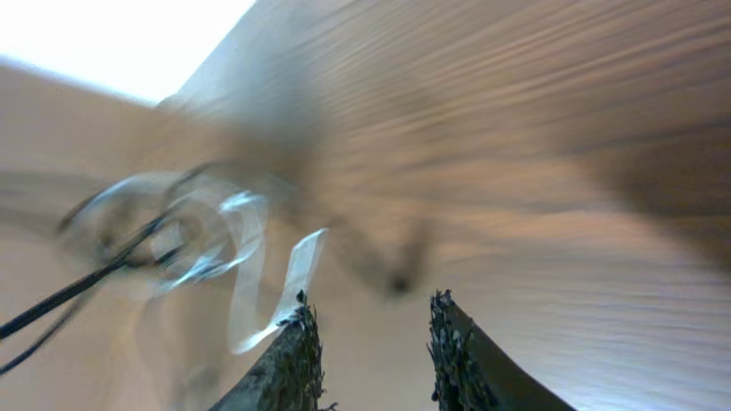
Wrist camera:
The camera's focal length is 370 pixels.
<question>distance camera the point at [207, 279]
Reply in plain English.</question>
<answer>About 49.2 cm from the camera.</answer>
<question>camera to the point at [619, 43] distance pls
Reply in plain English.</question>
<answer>The camera is 15.3 cm from the point at [619, 43].</answer>
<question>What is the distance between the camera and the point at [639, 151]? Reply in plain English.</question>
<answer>Maybe 14.2 cm.</answer>
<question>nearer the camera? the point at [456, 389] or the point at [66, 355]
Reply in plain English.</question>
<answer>The point at [456, 389], I think.</answer>
